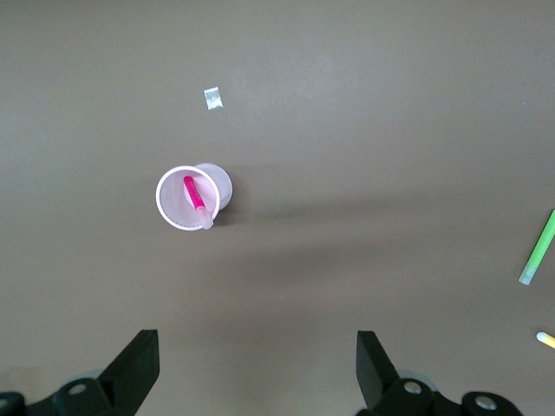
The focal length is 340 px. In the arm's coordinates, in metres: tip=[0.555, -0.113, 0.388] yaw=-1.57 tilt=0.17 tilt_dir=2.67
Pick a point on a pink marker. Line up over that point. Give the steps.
Pink marker: pixel (197, 201)
Spot straight below the gripper: (291, 193)
Error right in the image ≈ -0.137 m
Error up in the image ≈ 0.000 m
Image right, in the arm's axes = (cos(yaw), sin(yaw)) = (cos(-1.57), sin(-1.57)) = (0.001, -1.000)
Image up, in the arm's axes = (-sin(yaw), cos(yaw)) = (1.000, 0.001)
Move = error right × image right + error up × image up = -0.137 × (0.001, -1.000) + 0.000 × (1.000, 0.001) = (0.000, 0.137) m
New position = tip + move = (0.555, -0.113) + (0.000, 0.137) = (0.555, 0.024) m
Distance to move = √(0.000² + 0.137²) = 0.137 m
Lined up to begin with (within 0.02 m)? 0.137 ≥ 0.02, so no
